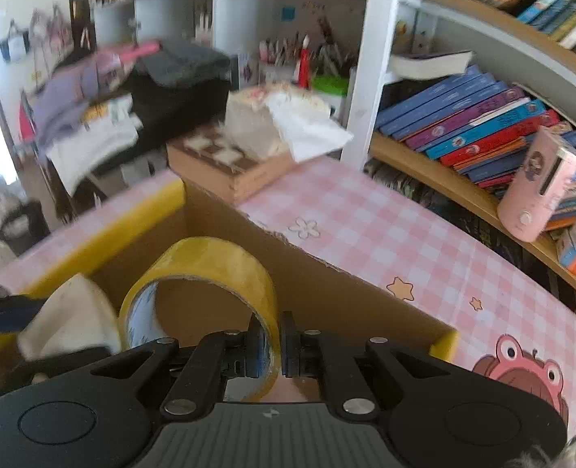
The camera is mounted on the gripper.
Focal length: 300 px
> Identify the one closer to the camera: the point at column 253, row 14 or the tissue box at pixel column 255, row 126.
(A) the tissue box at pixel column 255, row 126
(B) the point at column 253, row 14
(A) the tissue box at pixel column 255, row 126
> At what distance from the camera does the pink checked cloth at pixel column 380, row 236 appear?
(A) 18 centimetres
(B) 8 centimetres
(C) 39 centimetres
(C) 39 centimetres
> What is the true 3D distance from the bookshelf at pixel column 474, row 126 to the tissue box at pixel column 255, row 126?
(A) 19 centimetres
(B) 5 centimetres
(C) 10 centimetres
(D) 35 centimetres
(D) 35 centimetres
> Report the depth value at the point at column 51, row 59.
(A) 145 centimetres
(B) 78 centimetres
(A) 145 centimetres
